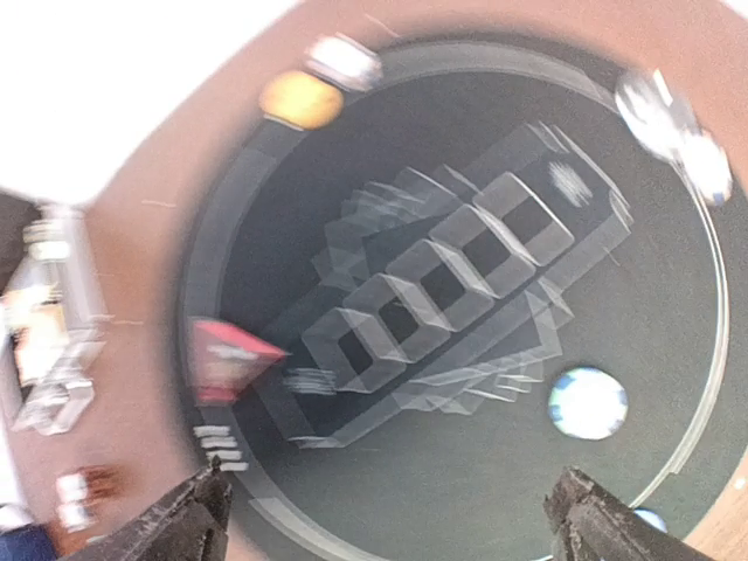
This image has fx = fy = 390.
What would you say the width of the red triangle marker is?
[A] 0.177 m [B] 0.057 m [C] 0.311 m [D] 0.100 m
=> B
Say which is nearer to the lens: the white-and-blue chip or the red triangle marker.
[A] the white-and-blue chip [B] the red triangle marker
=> A
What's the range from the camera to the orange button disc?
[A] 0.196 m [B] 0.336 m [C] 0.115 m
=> B
